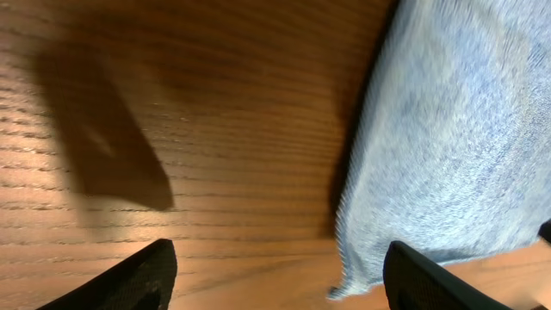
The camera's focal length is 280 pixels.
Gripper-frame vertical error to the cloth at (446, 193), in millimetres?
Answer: 25 mm down
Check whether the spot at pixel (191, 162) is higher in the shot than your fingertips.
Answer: yes
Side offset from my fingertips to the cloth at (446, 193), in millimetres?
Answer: 106 mm to the right
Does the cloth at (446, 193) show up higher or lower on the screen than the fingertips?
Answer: higher
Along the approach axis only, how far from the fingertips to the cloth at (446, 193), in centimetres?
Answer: about 7.4 cm
